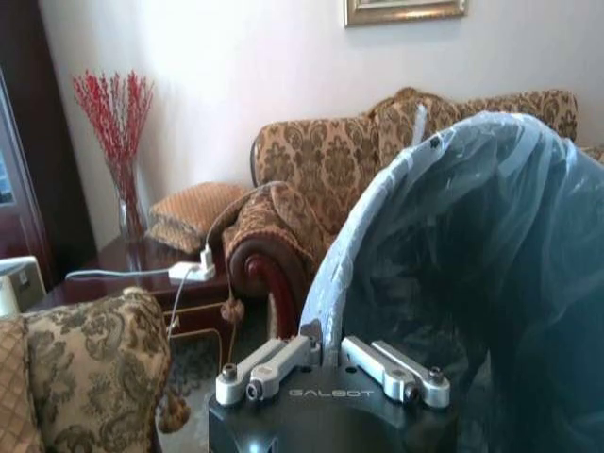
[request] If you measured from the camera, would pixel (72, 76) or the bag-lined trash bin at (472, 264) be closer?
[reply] The bag-lined trash bin at (472, 264)
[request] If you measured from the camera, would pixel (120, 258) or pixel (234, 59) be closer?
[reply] Pixel (120, 258)
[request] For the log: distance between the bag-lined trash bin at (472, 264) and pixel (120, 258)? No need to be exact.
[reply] 1.8 m
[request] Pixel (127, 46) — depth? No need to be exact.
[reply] 1.8 m
